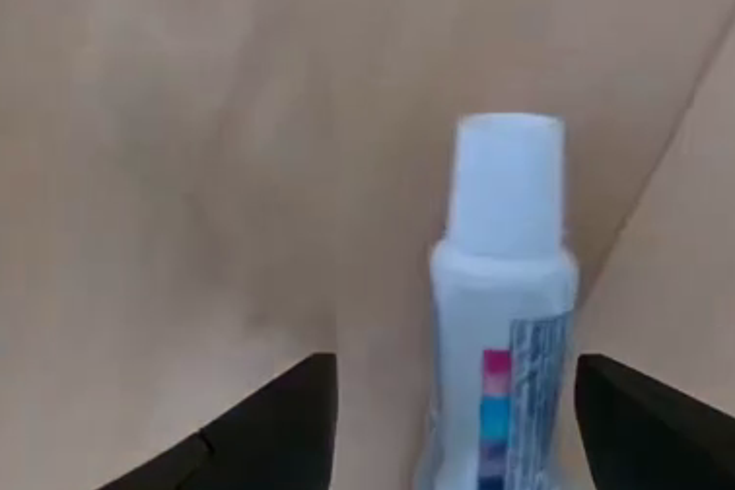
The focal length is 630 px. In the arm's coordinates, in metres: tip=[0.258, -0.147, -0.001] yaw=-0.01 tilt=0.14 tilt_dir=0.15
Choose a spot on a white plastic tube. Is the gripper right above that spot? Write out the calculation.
White plastic tube: at (500, 370)
Going straight down, the gripper lands at: (462, 388)
Gap right in the image ≈ 0.003 m
Gap up in the image ≈ 0.008 m
Image right, in the arm's axes = (cos(yaw), sin(yaw)) = (cos(-0.01), sin(-0.01)) = (1.000, -0.010)
Image up, in the arm's axes = (-sin(yaw), cos(yaw)) = (0.010, 1.000)
Move = gap right * image right + gap up * image up = 0.003 * (1.000, -0.010) + 0.008 * (0.010, 1.000) = (0.003, 0.008) m
Target = tip + move = (0.258, -0.147) + (0.003, 0.008) = (0.261, -0.139) m
Distance to move = sqrt(0.003^2 + 0.008^2) = 0.009 m
Lined up (within 0.02 m)? 0.009 < 0.02, so yes
